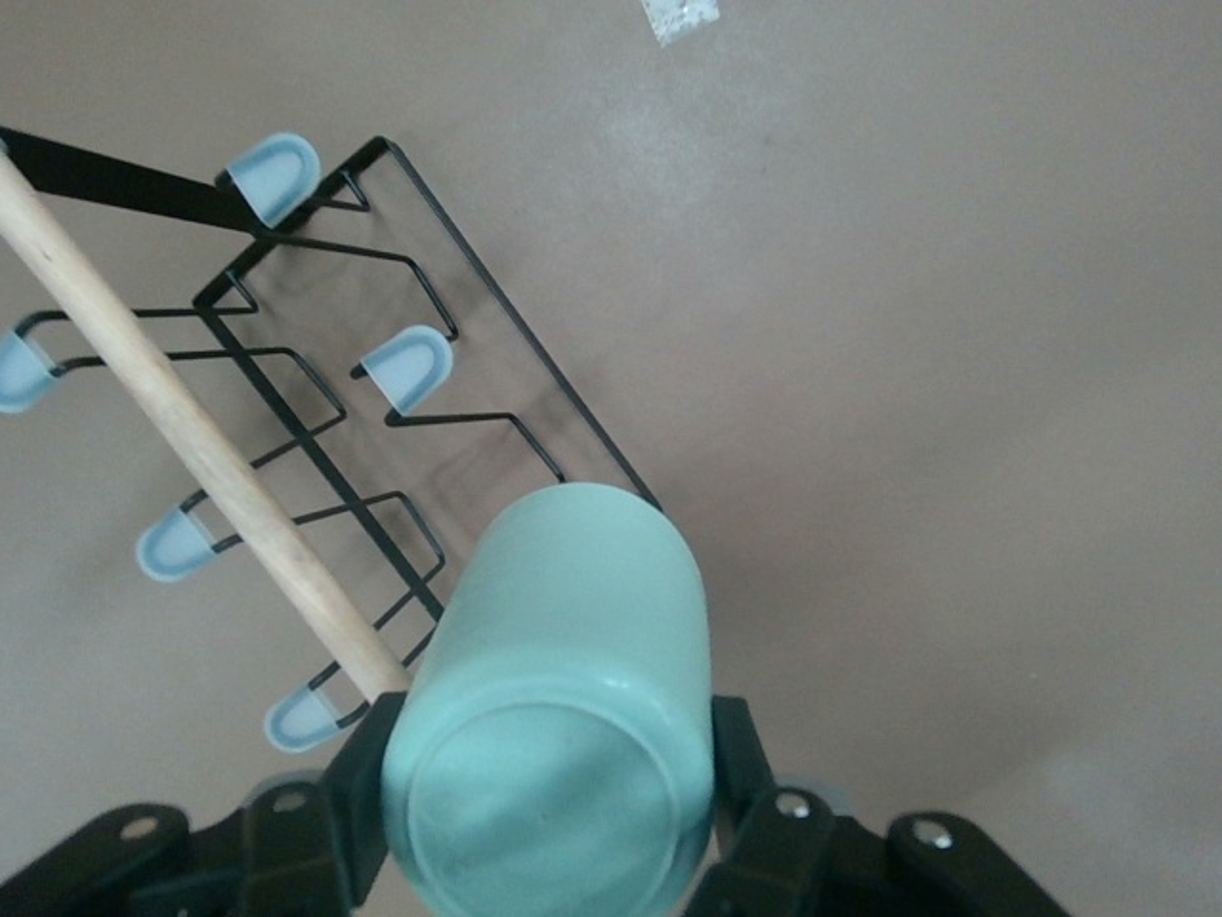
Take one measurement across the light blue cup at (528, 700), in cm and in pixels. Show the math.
Actual span ≈ 5.0 cm
Edge pixels: (407, 700), (709, 700)
Span in the image = 709 - 407 = 302 px
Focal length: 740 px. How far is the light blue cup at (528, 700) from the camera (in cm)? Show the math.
Depth = focal length · actual span / span in the image = 740 · 5.0 / 302 = 12.3 cm
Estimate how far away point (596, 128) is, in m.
0.342
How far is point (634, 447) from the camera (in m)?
0.370
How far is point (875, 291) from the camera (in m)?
0.342
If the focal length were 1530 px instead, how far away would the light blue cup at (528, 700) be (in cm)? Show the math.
Depth = focal length · actual span / span in the image = 1530 · 5.0 / 302 = 25.3 cm
